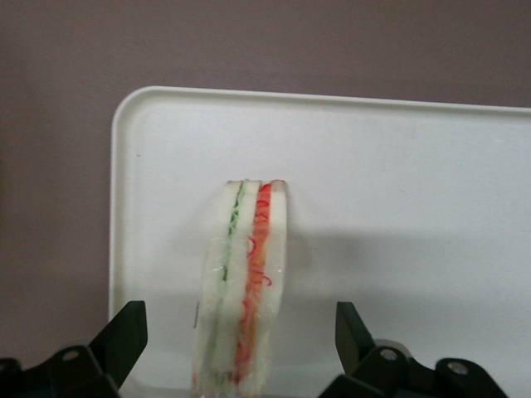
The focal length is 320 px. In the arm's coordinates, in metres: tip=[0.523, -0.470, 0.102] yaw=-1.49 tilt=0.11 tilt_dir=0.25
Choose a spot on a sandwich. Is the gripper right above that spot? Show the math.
Sandwich: pixel (246, 283)
Going straight down, the gripper lands at: (246, 296)
Error right in the picture ~ -0.001 m
Error up in the picture ~ 0.005 m
Picture right, in the arm's axes = (cos(yaw), sin(yaw)) = (cos(-1.49), sin(-1.49)) = (0.081, -0.997)
Picture up, in the arm's axes = (-sin(yaw), cos(yaw)) = (0.997, 0.081)
Move = error right * picture right + error up * picture up = -0.001 * (0.081, -0.997) + 0.005 * (0.997, 0.081) = (0.005, 0.001) m
Target = tip + move = (0.523, -0.470) + (0.005, 0.001) = (0.528, -0.469) m
Length of the move = sqrt(0.005**2 + 0.001**2) = 0.005 m
Lined up (within 0.02 m)? 0.005 < 0.02, so yes
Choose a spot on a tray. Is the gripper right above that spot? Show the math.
Tray: pixel (398, 183)
Going straight down, the gripper lands at: (246, 296)
Error right in the picture ~ 0.114 m
Error up in the picture ~ 0.062 m
Picture right, in the arm's axes = (cos(yaw), sin(yaw)) = (cos(-1.49), sin(-1.49)) = (0.081, -0.997)
Picture up, in the arm's axes = (-sin(yaw), cos(yaw)) = (0.997, 0.081)
Move = error right * picture right + error up * picture up = 0.114 * (0.081, -0.997) + 0.062 * (0.997, 0.081) = (0.071, -0.109) m
Target = tip + move = (0.523, -0.470) + (0.071, -0.109) = (0.594, -0.579) m
Length of the move = sqrt(0.071**2 + (-0.109)**2) = 0.130 m
Lined up (within 0.02 m)? 0.130 >= 0.02, so no
